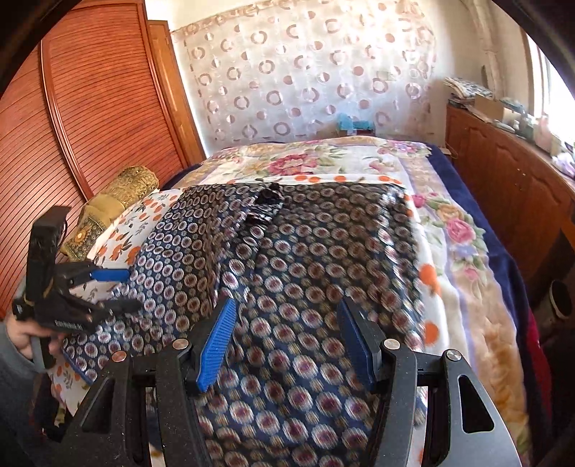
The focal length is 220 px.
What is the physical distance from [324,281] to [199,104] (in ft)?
7.566

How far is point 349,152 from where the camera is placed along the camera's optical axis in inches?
41.24

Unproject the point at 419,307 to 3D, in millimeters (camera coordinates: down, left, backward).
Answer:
(53, -114, -163)

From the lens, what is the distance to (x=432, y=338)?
0.143 meters

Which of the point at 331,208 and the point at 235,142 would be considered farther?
the point at 235,142

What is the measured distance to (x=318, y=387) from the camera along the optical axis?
0.410ft

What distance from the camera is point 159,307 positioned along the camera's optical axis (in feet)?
0.676

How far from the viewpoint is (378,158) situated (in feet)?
3.172

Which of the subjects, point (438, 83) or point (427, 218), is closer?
point (427, 218)

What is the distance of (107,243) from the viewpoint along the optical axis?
0.330 meters

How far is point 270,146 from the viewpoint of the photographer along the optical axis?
129.8 centimetres

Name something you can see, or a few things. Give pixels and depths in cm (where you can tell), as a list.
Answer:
- wooden wardrobe (90, 108)
- floral blanket (460, 230): 54.4 cm
- wooden cabinet (510, 180)

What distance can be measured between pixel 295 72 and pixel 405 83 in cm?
90.3

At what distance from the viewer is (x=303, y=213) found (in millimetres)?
255

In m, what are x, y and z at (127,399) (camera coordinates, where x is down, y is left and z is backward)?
(0.048, 0.050, -0.043)

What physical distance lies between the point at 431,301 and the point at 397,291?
0.039m

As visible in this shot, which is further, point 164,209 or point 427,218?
point 427,218

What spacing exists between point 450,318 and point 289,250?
1.329 ft
